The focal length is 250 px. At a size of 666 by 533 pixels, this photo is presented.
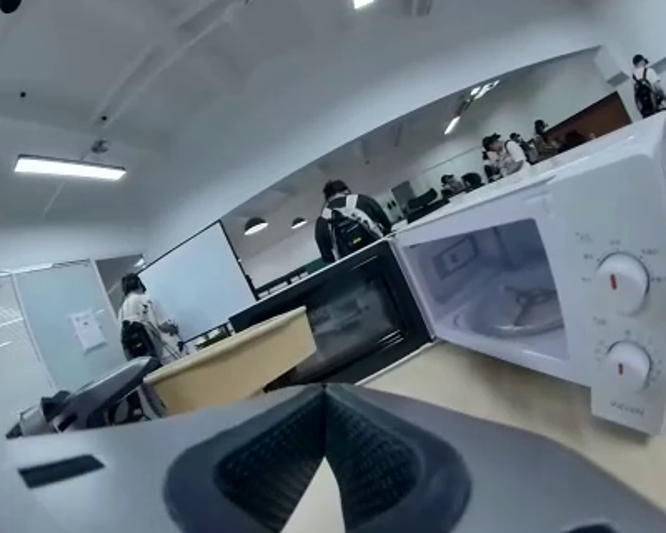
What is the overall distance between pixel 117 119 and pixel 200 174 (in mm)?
1318

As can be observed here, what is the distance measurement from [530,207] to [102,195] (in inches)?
180.09

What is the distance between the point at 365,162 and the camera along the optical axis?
382.8 cm

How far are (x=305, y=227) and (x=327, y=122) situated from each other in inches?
73.13

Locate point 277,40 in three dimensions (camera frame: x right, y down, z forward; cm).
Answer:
(-68.9, -279.0, 241.9)

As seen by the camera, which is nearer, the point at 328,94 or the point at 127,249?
the point at 328,94

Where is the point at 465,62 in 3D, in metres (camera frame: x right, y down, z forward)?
(1.679, -2.548, 2.401)

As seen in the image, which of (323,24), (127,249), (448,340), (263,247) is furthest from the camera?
(263,247)

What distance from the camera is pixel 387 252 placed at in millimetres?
479

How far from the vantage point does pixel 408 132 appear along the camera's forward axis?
363.4cm

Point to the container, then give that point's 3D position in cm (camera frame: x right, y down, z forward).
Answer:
[233,358], at (-8.4, 7.9, 20.1)

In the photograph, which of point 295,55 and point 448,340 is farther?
point 295,55

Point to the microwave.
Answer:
(581,272)

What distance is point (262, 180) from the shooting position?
3.063 meters

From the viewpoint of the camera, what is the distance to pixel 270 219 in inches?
167.95

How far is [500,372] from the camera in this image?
0.328m

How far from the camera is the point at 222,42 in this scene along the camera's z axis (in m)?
2.078

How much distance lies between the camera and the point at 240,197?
123.35 inches

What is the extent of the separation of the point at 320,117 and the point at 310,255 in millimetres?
2285
